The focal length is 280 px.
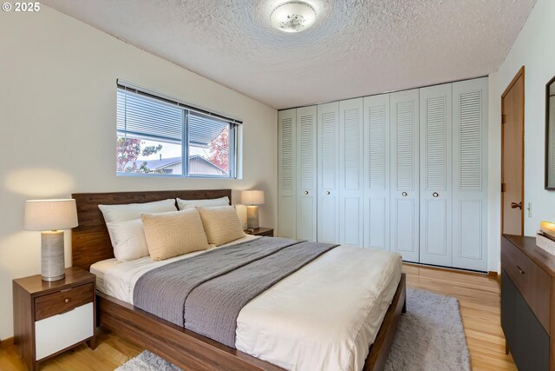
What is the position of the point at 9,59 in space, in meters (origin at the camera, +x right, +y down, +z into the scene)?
(-1.96, -0.92, 2.01)

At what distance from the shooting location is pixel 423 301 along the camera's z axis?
2.78 meters

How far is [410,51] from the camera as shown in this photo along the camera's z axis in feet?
9.32

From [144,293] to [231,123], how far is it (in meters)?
2.89

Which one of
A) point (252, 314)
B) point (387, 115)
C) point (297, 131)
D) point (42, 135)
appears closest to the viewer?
point (252, 314)

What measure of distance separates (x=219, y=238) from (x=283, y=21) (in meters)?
2.09

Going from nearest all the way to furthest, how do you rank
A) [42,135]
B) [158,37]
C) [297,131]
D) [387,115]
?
[42,135], [158,37], [387,115], [297,131]

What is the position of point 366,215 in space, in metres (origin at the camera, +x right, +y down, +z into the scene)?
(1.40, 0.47, 4.35)

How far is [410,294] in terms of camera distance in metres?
2.94

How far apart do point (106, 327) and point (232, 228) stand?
1.39m

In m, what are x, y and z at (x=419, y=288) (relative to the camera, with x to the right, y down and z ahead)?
(1.60, 1.17, 3.12)

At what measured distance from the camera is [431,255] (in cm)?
390

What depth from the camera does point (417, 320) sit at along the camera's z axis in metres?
2.40

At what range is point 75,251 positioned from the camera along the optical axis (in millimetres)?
2316

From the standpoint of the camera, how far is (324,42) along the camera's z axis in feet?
8.70

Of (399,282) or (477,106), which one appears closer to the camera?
(399,282)

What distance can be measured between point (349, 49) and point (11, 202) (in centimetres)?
317

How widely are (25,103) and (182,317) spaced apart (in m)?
1.99

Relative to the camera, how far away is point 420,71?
3367 millimetres

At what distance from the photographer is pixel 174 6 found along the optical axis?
2.14m

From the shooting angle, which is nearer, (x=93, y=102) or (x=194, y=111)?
(x=93, y=102)

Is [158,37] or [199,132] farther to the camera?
[199,132]

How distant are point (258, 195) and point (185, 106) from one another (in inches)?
62.8
